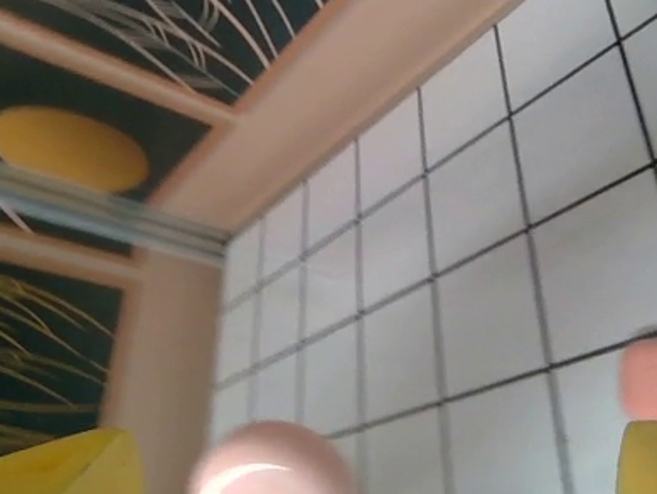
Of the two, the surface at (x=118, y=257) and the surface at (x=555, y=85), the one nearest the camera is the surface at (x=555, y=85).
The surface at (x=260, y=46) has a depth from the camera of 0.64 m.
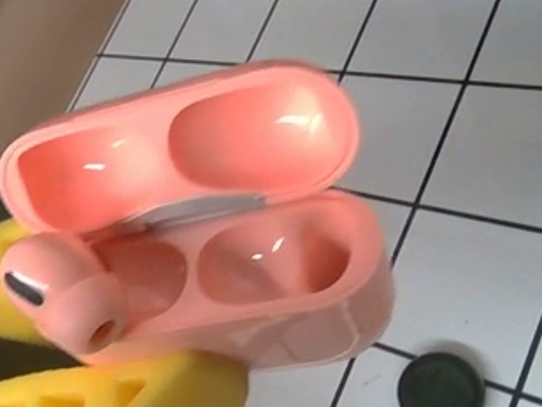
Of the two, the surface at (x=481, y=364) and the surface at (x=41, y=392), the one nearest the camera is the surface at (x=41, y=392).
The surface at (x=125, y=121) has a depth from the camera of 0.11 m.
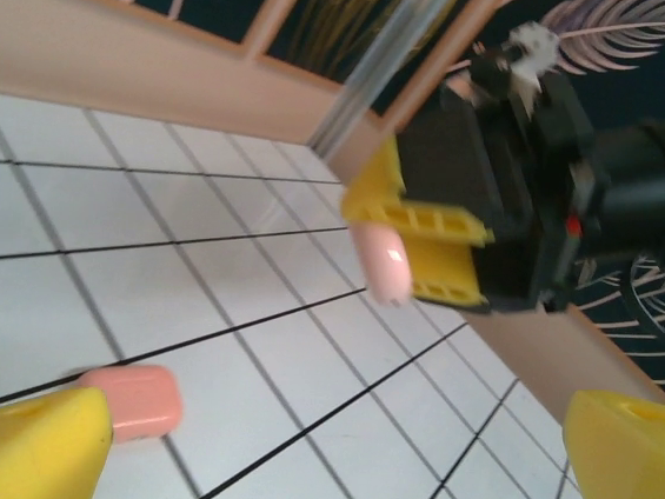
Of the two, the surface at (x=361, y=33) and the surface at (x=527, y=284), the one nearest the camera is the surface at (x=527, y=284).
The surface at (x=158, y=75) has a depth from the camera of 0.55 m.
